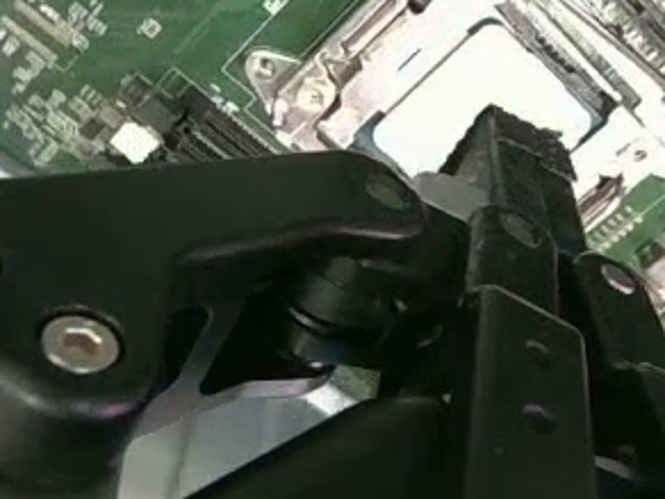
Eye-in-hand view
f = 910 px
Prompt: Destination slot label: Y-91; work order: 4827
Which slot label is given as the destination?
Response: The destination slot label is Y-91.

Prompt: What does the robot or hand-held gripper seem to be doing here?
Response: It seems to be working at the processor socket on a circuit board.

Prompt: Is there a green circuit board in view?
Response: Yes, a green circuit board is visible.

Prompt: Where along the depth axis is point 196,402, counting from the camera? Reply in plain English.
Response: It's roughly 10.6 cm from the lens.

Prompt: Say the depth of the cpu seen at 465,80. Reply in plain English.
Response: 21.5 cm.

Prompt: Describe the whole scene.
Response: A black mechanical gripper fills much of the lower part of the view, with a hex-socket screw on its left side. Beyond it is a green circuit board with small components and a bright, squarish metal plate set in a metal frame. The plate looks washed out by the light.

